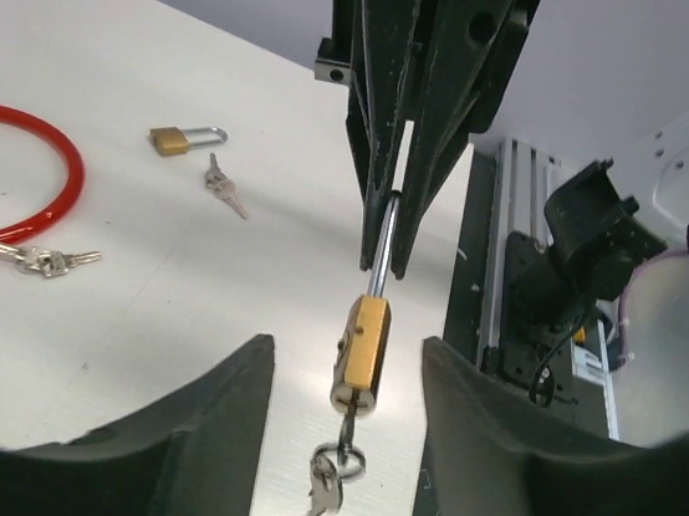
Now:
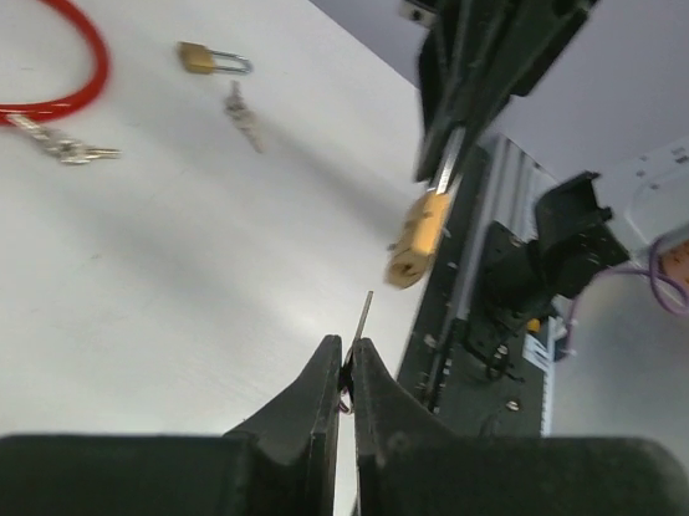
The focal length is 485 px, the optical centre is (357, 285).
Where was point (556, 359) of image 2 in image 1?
[613, 368]
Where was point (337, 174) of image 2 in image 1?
[331, 222]
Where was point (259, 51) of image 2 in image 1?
[232, 117]
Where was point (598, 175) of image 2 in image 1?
[612, 163]
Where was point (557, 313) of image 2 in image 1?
[604, 316]
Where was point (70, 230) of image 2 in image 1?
[56, 345]
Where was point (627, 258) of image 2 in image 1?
[664, 247]
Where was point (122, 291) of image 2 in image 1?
[115, 398]
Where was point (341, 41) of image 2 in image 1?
[317, 86]
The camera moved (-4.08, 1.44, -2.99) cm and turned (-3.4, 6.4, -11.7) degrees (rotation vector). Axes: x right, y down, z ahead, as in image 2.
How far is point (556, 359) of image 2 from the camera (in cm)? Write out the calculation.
Same point in image 1: (613, 368)
Lens distortion: small
With the camera's turn undone = (613, 368) rotated by (3.4, -6.4, 11.7) degrees = (528, 377)
Disparity in x = 528 − 556 = -28 px
Pixels from centre = 528 − 357 = 171 px
Depth = (focal length × move right − pixels from centre × move ahead) ÷ disparity = (485 × (-4.08) − 171 × (-2.99)) ÷ (-28) = (-1978.8 − (-511.29)) ÷ (-28) = -1467.51 ÷ (-28) = 52.4 cm
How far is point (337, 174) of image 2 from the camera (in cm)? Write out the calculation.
Same point in image 1: (331, 222)
Lens distortion: small
With the camera's turn undone = (331, 222) rotated by (3.4, -6.4, 11.7) degrees = (293, 182)
Disparity in x = 293 − 337 = -44 px
Pixels from centre = 293 − 357 = -64 px
Depth = (focal length × move right − pixels from centre × move ahead) ÷ disparity = (485 × (-4.08) − (-64) × (-2.99)) ÷ (-44) = (-1978.8 − 191.36) ÷ (-44) = -2170.16 ÷ (-44) = 49.3 cm
